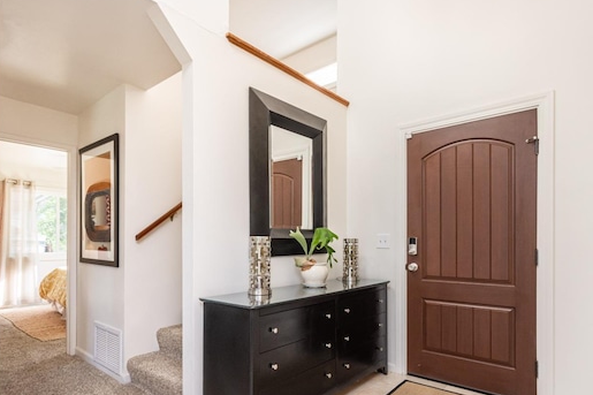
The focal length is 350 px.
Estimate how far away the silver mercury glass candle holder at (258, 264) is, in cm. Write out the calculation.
Opposite edges: (259, 236), (259, 300)
Physical size ≈ 39.1 cm
Size in the image = 300 - 236 = 64 px
Distance from the camera = focal length × physical size / size in the image = 350 × 39.1 / 64 = 213.8 cm
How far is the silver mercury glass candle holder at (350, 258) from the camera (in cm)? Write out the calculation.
Opposite edges: (350, 238), (350, 285)
Physical size ≈ 39.5 cm
Size in the image = 285 - 238 = 47 px
Distance from the camera = focal length × physical size / size in the image = 350 × 39.5 / 47 = 294.1 cm
